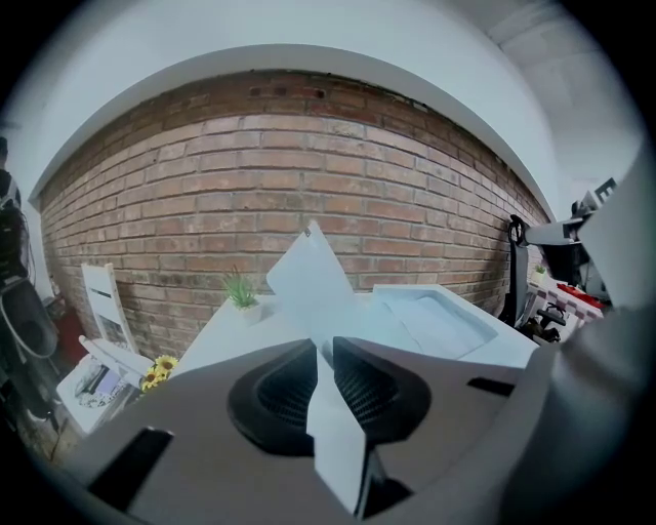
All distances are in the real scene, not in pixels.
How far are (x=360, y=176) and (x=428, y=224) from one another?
0.300 m

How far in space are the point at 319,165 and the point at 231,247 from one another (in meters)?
0.337

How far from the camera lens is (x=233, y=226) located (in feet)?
1.265

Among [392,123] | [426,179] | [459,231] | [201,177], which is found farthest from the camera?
[459,231]

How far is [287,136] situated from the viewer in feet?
1.146

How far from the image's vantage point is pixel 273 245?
16.47 inches

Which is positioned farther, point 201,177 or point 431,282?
point 431,282

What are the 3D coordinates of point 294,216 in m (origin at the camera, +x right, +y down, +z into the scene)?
(-0.085, -0.123, 0.409)

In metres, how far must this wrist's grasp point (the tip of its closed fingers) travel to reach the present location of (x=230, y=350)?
0.243

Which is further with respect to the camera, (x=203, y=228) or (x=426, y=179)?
(x=426, y=179)

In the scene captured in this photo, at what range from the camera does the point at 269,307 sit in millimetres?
384

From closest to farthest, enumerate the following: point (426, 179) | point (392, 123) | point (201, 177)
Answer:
point (201, 177)
point (392, 123)
point (426, 179)

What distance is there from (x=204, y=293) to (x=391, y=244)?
2.045 feet

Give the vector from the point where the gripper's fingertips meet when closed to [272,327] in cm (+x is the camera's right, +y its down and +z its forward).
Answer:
(-12.3, 8.9, 19.8)

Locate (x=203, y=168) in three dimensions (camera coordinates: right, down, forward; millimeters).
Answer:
(-345, -264, 329)

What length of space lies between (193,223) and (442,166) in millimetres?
854

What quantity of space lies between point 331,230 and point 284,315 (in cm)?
26.2

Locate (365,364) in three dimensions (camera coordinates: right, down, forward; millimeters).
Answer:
(21, 55, 72)

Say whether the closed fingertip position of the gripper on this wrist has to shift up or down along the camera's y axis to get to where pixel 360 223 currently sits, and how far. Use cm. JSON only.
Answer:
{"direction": "up", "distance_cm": 16.8}

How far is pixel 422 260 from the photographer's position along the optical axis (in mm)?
515

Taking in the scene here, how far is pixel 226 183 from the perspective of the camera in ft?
1.159

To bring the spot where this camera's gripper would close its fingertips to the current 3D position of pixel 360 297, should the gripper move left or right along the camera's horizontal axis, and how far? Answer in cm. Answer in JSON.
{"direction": "right", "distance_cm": 10.0}

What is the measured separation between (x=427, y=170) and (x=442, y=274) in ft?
1.341

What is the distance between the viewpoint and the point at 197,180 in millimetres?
334

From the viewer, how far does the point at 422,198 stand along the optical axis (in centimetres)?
45.5

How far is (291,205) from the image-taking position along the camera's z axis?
400 mm
